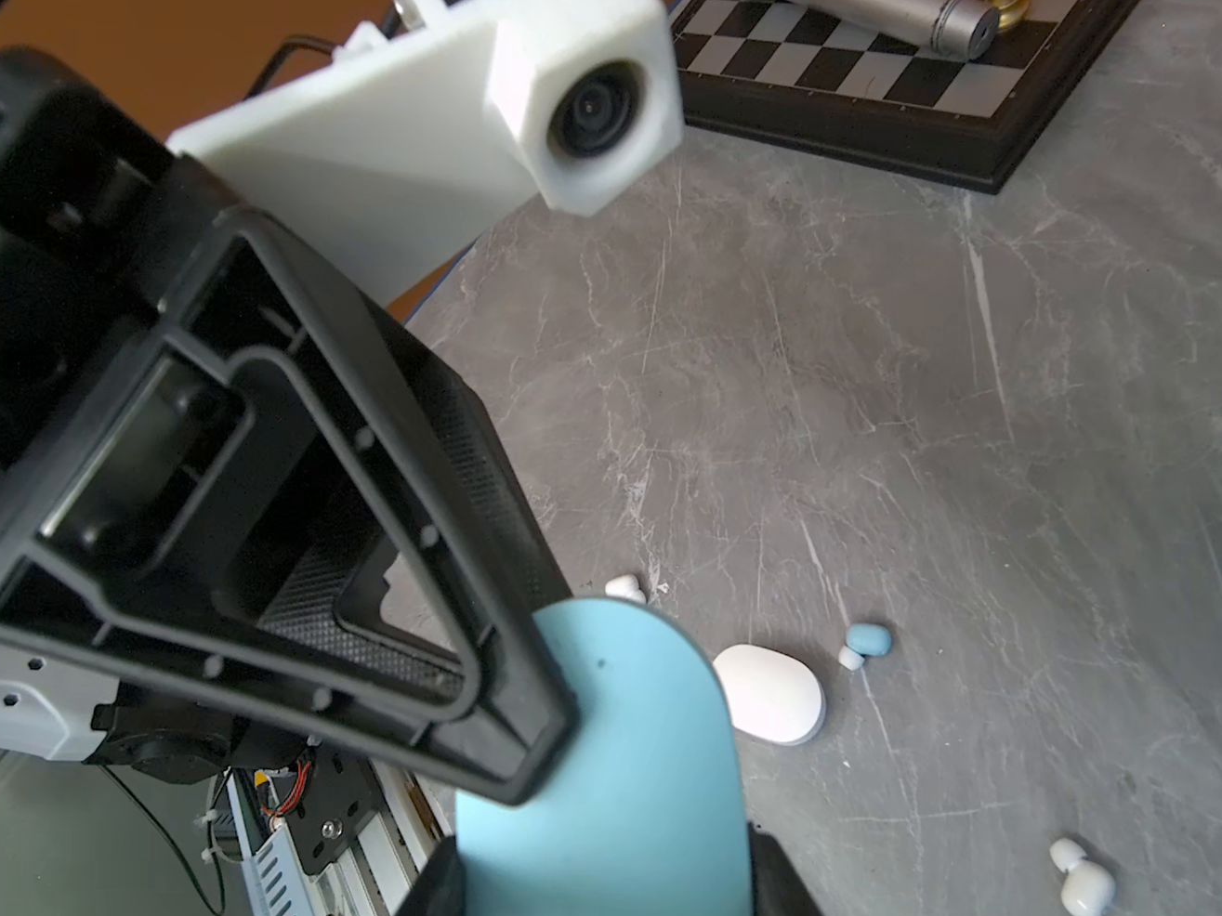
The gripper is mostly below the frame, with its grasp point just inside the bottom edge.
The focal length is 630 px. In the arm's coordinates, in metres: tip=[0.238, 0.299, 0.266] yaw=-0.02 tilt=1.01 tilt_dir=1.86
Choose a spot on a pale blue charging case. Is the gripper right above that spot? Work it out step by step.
Pale blue charging case: at (607, 837)
Spot straight below the gripper: (615, 870)
Error right in the image: about 0.007 m
Error up in the image: about 0.003 m
Image right, in the arm's axes = (cos(yaw), sin(yaw)) = (cos(-0.02), sin(-0.02)) = (1.000, -0.020)
Image up, in the arm's axes = (-sin(yaw), cos(yaw)) = (0.020, 1.000)
Move = error right * image right + error up * image up = 0.007 * (1.000, -0.020) + 0.003 * (0.020, 1.000) = (0.007, 0.003) m
Target = tip + move = (0.238, 0.299) + (0.007, 0.003) = (0.245, 0.302) m
Length of the move = sqrt(0.007^2 + 0.003^2) = 0.008 m
Lined up (within 0.02 m)? 0.008 < 0.02, so yes
